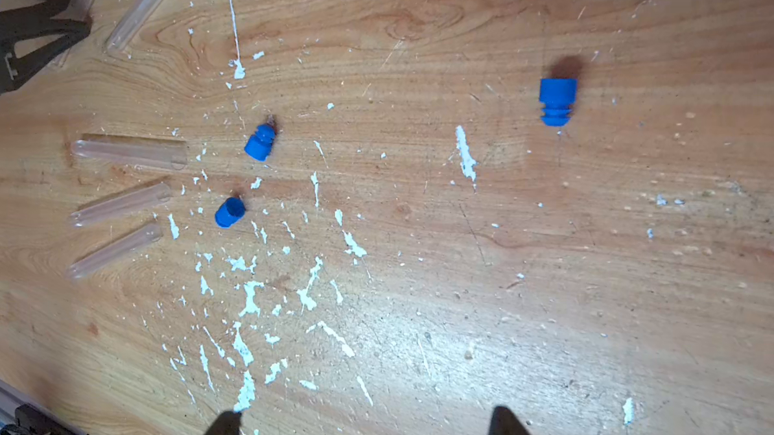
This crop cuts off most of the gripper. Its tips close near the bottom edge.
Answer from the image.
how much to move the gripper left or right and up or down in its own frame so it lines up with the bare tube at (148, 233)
left by 0.195 meters / down by 0.119 meters

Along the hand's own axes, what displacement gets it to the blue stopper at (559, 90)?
right by 0.087 meters / up by 0.035 meters / forward by 0.136 meters

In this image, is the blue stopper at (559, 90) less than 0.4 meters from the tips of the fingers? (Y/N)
Y

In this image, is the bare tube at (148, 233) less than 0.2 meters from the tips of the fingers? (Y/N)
N

